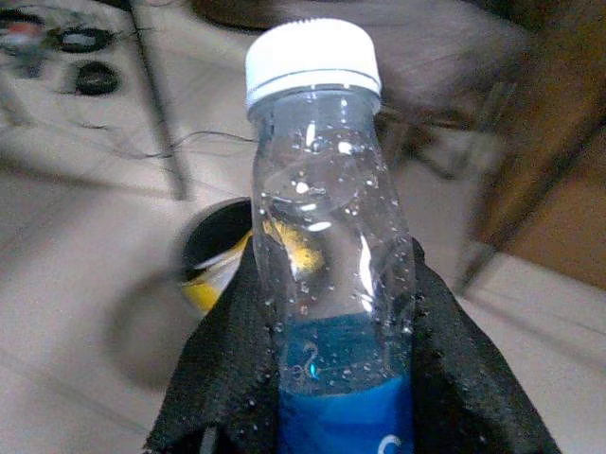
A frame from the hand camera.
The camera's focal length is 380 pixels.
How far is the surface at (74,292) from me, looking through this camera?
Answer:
Approximately 32.9 inches.
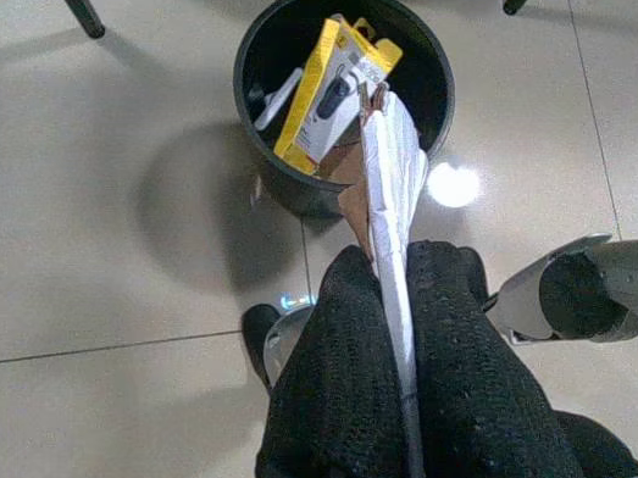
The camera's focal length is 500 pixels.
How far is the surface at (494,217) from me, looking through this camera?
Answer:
Approximately 33.0 inches.
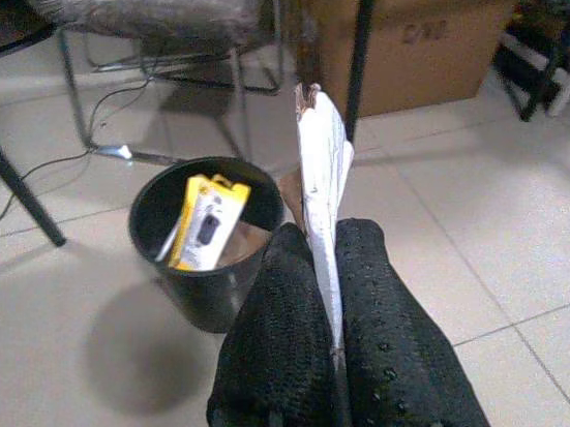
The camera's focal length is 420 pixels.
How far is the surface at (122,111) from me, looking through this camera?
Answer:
Approximately 51.1 inches.
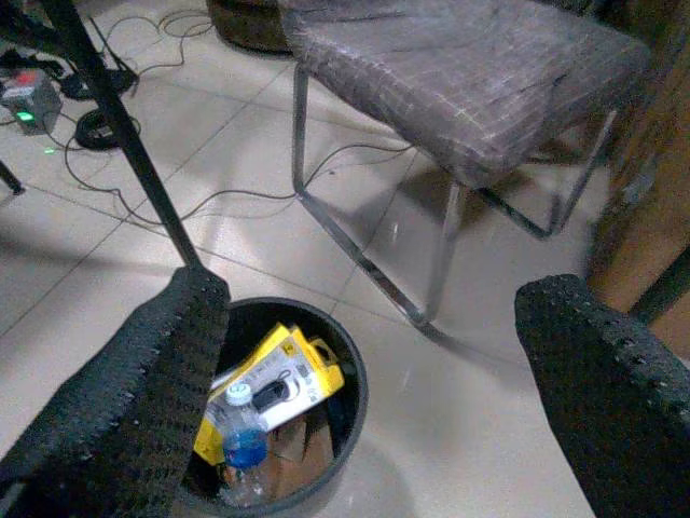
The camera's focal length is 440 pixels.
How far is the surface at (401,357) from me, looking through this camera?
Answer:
Approximately 32.0 inches.
